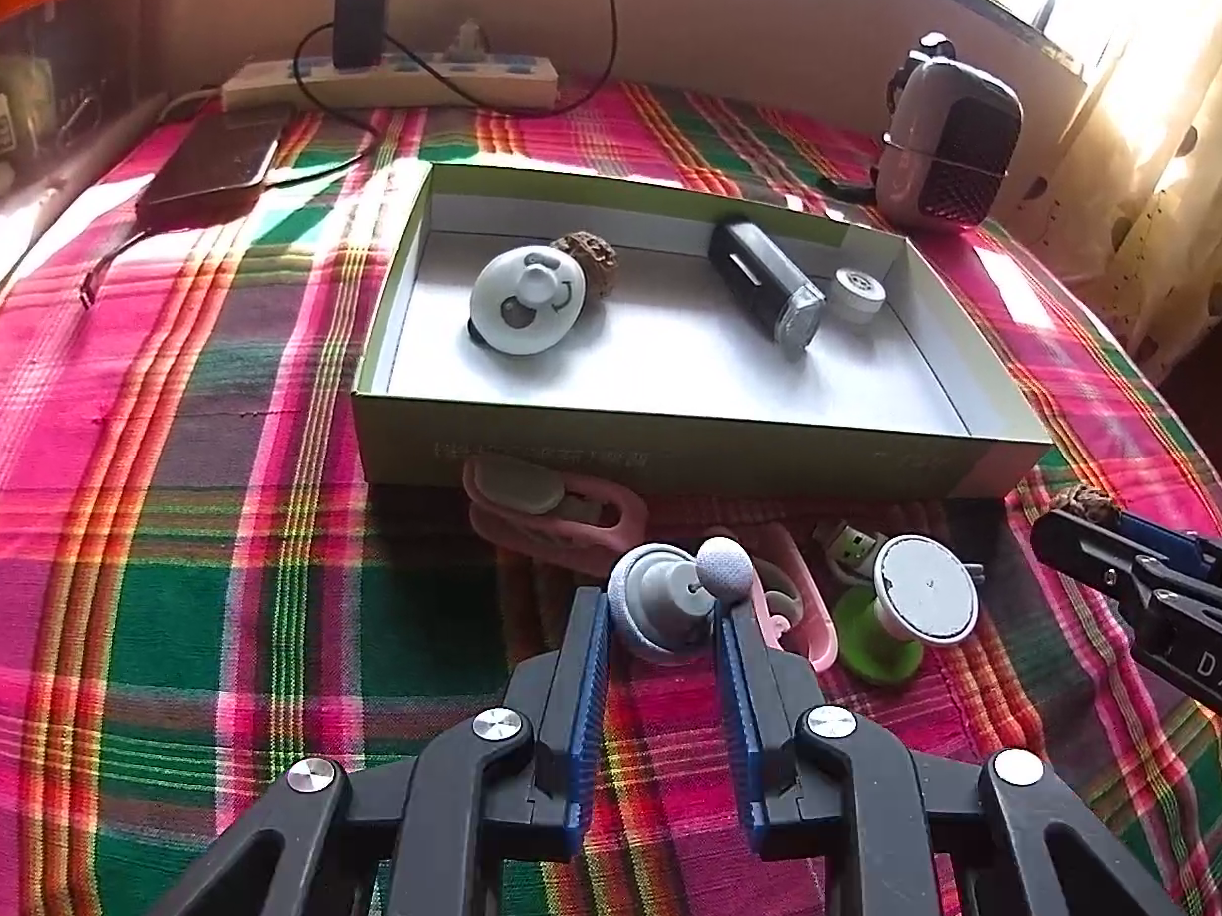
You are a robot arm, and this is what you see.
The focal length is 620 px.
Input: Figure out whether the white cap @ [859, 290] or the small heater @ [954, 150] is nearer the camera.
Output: the white cap
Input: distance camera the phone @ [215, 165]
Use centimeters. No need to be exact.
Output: approximately 24 centimeters
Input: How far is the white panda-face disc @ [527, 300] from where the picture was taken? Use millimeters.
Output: approximately 205 millimeters
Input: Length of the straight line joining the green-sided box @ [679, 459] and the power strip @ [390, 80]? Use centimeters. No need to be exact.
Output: approximately 37 centimeters
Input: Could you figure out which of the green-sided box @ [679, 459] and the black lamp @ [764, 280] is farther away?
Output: the black lamp
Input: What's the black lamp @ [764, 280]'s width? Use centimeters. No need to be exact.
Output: approximately 3 centimeters
